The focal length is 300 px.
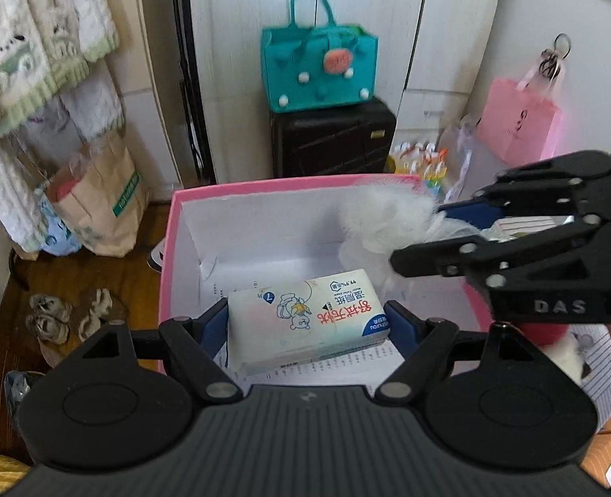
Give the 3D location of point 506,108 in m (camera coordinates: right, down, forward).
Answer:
(0.673, -0.459, 0.741)

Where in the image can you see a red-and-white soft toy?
(559,343)

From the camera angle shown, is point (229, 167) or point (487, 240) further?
point (229, 167)

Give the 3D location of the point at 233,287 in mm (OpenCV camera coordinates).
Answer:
(-70, 38, 283)

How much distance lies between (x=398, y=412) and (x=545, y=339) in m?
0.276

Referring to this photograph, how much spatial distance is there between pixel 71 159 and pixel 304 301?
3.262 feet

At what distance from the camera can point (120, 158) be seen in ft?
2.601

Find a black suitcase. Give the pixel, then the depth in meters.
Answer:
(332,136), 0.756 meters

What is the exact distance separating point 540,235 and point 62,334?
1.258 m

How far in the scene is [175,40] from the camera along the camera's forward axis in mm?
795

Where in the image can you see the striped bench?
[599, 367]

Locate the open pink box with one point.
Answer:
(167,276)

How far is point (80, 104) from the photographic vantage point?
0.638 metres

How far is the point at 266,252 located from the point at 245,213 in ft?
0.195

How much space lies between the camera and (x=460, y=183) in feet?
3.745

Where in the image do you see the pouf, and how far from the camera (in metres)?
(380, 225), 0.155 metres

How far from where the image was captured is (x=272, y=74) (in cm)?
61.7

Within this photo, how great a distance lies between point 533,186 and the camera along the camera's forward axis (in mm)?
123

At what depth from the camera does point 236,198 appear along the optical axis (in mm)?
223

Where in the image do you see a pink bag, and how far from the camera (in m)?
[520, 121], 0.704 m

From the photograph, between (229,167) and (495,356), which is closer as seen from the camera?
(495,356)

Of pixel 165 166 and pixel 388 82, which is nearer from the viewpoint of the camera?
pixel 388 82

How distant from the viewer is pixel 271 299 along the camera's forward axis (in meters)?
0.140
